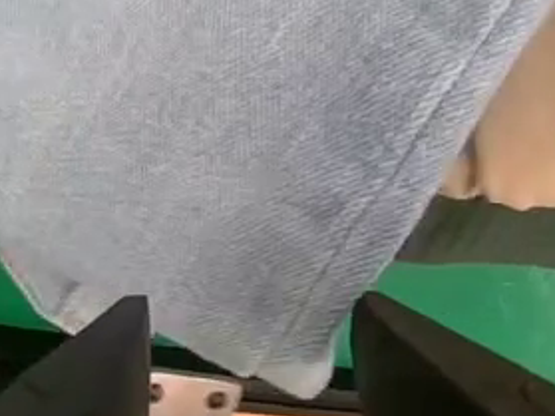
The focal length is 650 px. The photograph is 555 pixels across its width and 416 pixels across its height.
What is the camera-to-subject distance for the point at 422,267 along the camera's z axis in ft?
1.055

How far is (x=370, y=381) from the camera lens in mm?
99

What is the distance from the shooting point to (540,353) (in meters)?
0.372

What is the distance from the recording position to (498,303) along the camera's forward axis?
1.139 feet

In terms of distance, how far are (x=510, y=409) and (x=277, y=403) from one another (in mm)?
264

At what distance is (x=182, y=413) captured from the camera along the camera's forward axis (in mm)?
300

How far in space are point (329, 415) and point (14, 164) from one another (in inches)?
9.13

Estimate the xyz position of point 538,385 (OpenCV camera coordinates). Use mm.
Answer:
(29, 20, 76)

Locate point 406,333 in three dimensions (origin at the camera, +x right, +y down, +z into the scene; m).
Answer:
(0.017, 0.017, 0.089)

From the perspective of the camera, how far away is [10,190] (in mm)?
162

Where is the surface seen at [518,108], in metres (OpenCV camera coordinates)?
(0.059, -0.025, 0.172)

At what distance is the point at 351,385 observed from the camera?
33.5 cm

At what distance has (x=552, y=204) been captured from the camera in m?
0.188

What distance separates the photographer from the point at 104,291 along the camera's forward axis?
0.154 m
